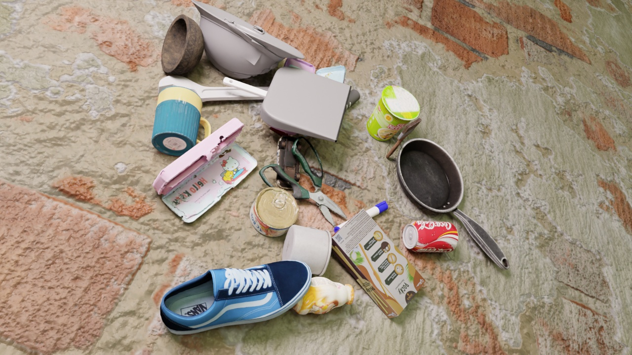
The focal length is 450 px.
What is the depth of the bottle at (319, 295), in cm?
78.7
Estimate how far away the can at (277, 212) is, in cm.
84.9
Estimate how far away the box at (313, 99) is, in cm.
99.0
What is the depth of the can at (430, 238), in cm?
94.7
